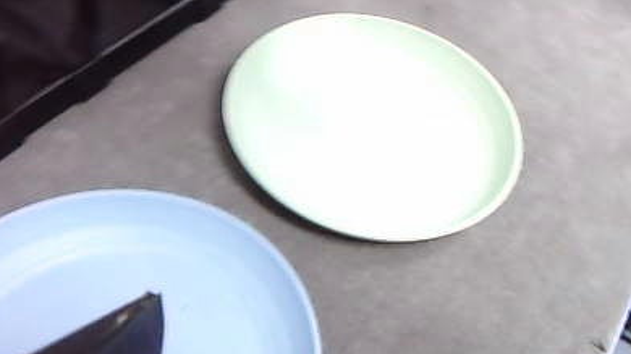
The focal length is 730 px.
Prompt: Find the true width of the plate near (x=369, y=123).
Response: 20.5 cm

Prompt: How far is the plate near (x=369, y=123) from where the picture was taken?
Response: 51.3 cm

